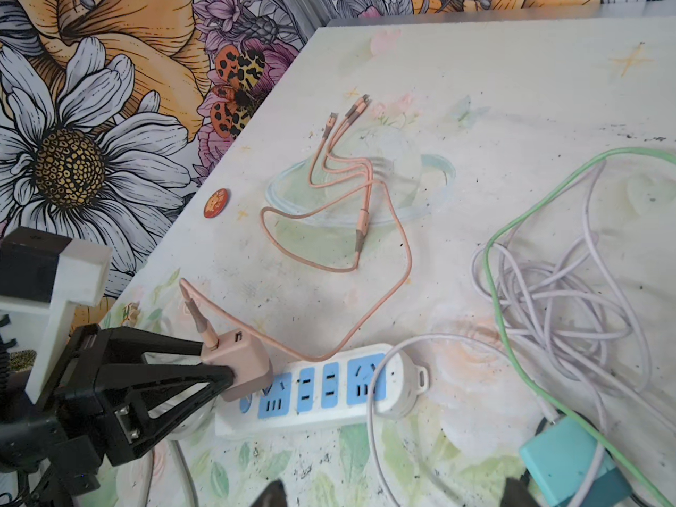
- Let me know whether the teal charger located at [574, 468] is farther from the camera than 30 cm.
= No.
- Check which of pixel [519, 256] and pixel [456, 469] is farther from the camera.
= pixel [519, 256]
- please estimate depth for pixel [102, 283]
Answer in centimetres. Just the number.
= 24.4
- What is the true 3D distance from pixel [456, 469] to the teal charger located at [574, 468], in centimetres? Just the number.
= 8.0
- How far is pixel [458, 400] away from pixel [102, 283], in centimetres? Just the number.
= 24.5
- Please tell me whether pixel [18, 179] or pixel [241, 130] is farther from the camera.
= pixel [241, 130]
